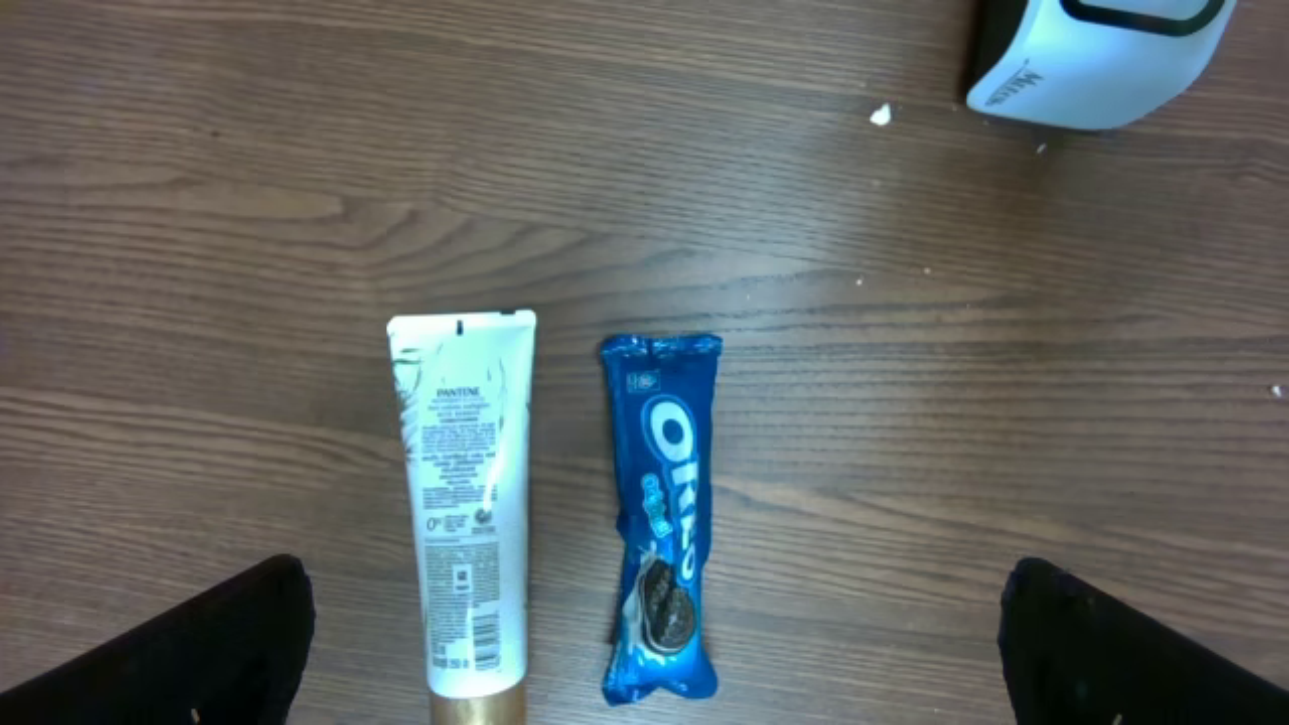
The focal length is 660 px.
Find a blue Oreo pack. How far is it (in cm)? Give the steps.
Location: (659, 371)
Edges: (662, 339), (662, 685)
Size in the image = 685 - 339 = 346 px
True size ≈ 17.5 cm
Distance = focal length * true size / size in the image = 660 * 17.5 / 346 = 33.4 cm
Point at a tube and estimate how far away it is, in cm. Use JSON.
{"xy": [464, 353], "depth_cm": 33.8}
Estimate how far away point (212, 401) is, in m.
0.35
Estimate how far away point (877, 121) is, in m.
0.35
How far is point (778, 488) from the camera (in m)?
0.36
